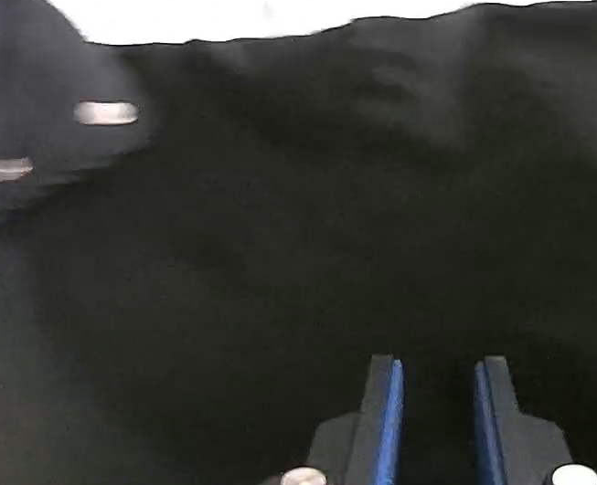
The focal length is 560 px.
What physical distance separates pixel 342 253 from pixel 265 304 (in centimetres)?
2.6

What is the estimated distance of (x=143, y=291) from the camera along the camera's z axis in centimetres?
16.4

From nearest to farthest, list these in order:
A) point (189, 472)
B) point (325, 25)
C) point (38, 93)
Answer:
point (189, 472) < point (38, 93) < point (325, 25)

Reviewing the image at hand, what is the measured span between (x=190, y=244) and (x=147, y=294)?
0.020 m

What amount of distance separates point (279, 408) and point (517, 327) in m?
0.064

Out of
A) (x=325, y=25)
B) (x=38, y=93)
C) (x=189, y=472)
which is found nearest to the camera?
(x=189, y=472)

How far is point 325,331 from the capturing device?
148mm

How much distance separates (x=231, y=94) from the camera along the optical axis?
7.15 inches

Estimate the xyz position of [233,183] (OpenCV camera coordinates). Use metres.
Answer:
(-0.020, -0.018, 0.173)

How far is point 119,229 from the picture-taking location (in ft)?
0.572

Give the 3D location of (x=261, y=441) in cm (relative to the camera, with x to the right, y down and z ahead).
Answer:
(-1.1, 5.1, 14.0)

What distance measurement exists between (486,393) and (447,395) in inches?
1.33

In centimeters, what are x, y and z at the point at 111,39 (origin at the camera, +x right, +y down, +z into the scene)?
(-8.8, -8.9, 23.4)

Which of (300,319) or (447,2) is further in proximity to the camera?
(447,2)

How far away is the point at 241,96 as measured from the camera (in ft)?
0.591

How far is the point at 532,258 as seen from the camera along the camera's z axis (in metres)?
0.132

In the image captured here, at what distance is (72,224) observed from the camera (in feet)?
0.581

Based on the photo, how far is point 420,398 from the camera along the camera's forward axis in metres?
0.132

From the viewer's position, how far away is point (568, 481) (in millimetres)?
69

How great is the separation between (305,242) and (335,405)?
4.7 cm

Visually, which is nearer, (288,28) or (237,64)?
(237,64)

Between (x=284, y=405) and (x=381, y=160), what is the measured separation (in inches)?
2.86

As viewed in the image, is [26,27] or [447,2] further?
[447,2]
